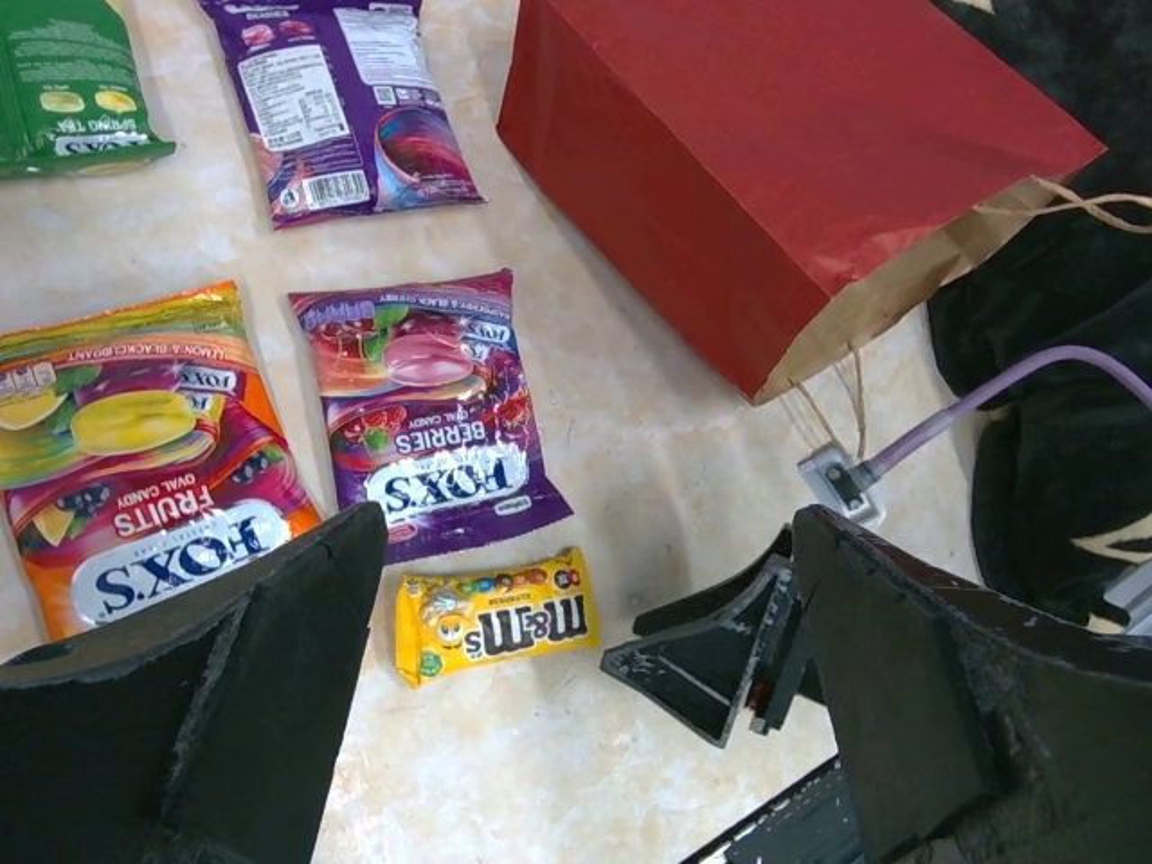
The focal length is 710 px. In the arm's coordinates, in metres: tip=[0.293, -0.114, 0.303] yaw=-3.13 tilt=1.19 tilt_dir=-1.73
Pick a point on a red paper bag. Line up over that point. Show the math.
Red paper bag: pixel (778, 162)
Spot straight below the gripper: (403, 594)
Offset right in the picture ≈ 0.159 m
Offset up in the picture ≈ 0.221 m
Picture right, in the arm's axes = (cos(yaw), sin(yaw)) = (cos(-3.13), sin(-3.13)) = (-1.000, -0.012)
Picture up, in the arm's axes = (-sin(yaw), cos(yaw)) = (0.012, -1.000)
Move = offset right * picture right + offset up * picture up = 0.159 * (-1.000, -0.012) + 0.221 * (0.012, -1.000) = (-0.156, -0.223) m
Target = tip + move = (0.293, -0.114) + (-0.156, -0.223) = (0.137, -0.337) m
Distance to move = sqrt((-0.156)^2 + (-0.223)^2) = 0.272 m
Already lined up (within 0.02 m)? 0.272 >= 0.02, so no
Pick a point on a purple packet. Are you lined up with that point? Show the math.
Purple packet: pixel (350, 130)
Spot straight below the gripper: (403, 594)
Offset right in the picture ≈ -0.057 m
Offset up in the picture ≈ 0.268 m
Picture right, in the arm's axes = (cos(yaw), sin(yaw)) = (cos(-3.13), sin(-3.13)) = (-1.000, -0.012)
Picture up, in the arm's axes = (-sin(yaw), cos(yaw)) = (0.012, -1.000)
Move = offset right * picture right + offset up * picture up = -0.057 * (-1.000, -0.012) + 0.268 * (0.012, -1.000) = (0.060, -0.267) m
Target = tip + move = (0.293, -0.114) + (0.060, -0.267) = (0.353, -0.381) m
Distance to move = sqrt(0.060^2 + (-0.267)^2) = 0.274 m
Lined up (within 0.02 m)? 0.274 >= 0.02, so no
